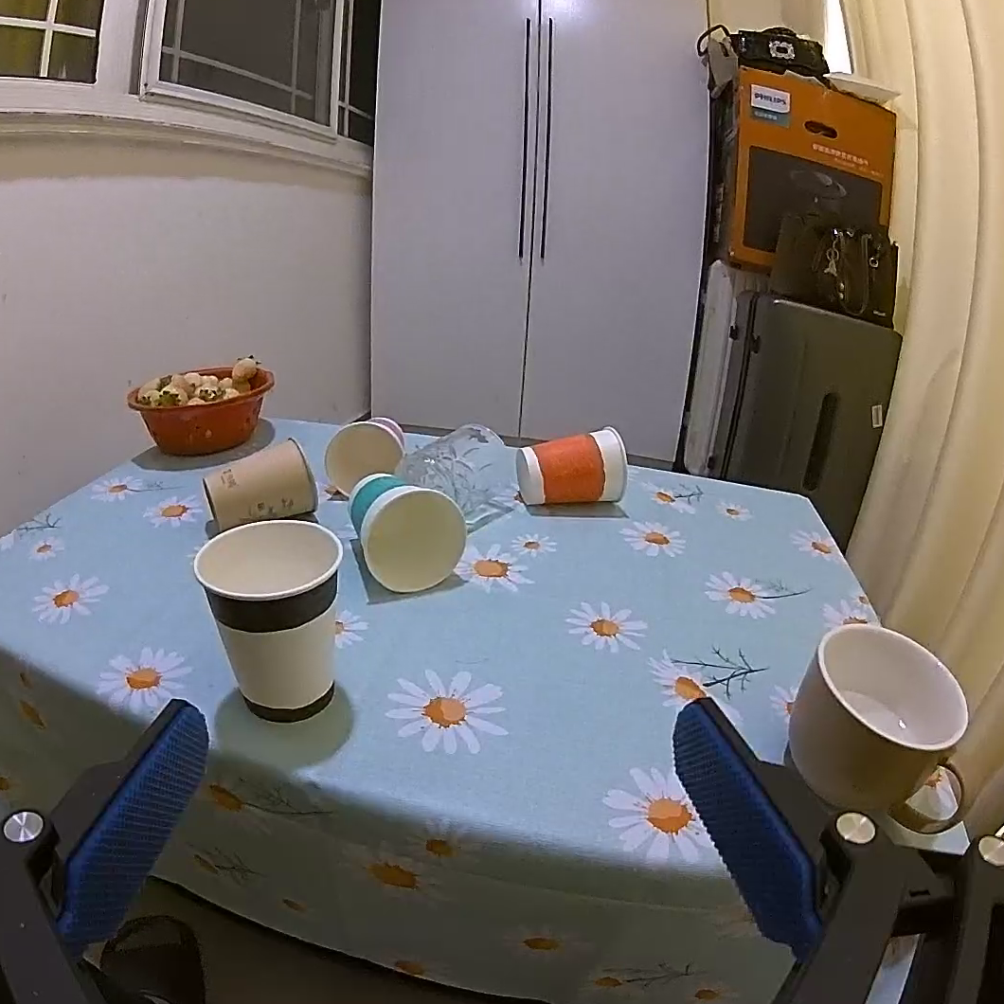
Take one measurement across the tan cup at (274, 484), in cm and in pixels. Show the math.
Actual size ≈ 9.1 cm
Edges: (208, 506), (311, 472)
Size in pixels = √((311 - 208)² + (506 - 472)²) = 108 px
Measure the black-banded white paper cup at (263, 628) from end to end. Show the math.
Actual size ≈ 10.6 cm
Edges: (259, 716), (270, 521)
Size in pixels = √((270 - 259)² + (716 - 521)²) = 195 px
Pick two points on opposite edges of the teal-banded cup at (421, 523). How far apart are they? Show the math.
Actual size ≈ 7.3 cm
Edges: (360, 544), (460, 511)
Size in pixels = √((460 - 360)² + (544 - 511)²) = 105 px
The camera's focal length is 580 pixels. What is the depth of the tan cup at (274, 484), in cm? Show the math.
Depth = focal length × actual size / size in pixels = 580 × 9.1 / 108 = 48.9 cm
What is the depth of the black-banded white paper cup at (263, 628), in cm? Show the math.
Depth = focal length × actual size / size in pixels = 580 × 10.6 / 195 = 31.5 cm
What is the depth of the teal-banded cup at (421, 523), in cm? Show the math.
Depth = focal length × actual size / size in pixels = 580 × 7.3 / 105 = 40.3 cm
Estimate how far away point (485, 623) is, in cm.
38.7
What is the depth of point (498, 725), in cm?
30.5
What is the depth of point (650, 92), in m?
1.190
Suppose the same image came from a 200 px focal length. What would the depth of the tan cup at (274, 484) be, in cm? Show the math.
Depth = focal length × actual size / size in pixels = 200 × 9.1 / 108 = 16.9 cm
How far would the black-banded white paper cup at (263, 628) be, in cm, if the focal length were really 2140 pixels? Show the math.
Depth = focal length × actual size / size in pixels = 2140 × 10.6 / 195 = 116.3 cm
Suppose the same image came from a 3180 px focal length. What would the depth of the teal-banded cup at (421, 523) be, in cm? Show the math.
Depth = focal length × actual size / size in pixels = 3180 × 7.3 / 105 = 221.1 cm
